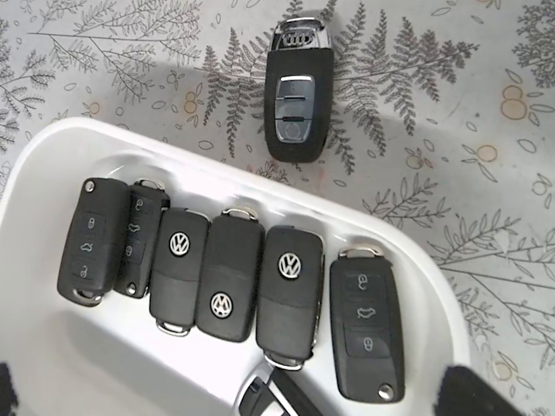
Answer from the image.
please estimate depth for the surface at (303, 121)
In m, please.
About 0.25 m.
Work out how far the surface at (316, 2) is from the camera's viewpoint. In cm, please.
26 cm or so.
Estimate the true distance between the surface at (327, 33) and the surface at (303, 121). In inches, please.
Around 2 in, point to point.
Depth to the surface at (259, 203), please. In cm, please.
27 cm or so.
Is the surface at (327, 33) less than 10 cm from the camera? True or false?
False.
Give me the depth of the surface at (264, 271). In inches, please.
Maybe 10 in.
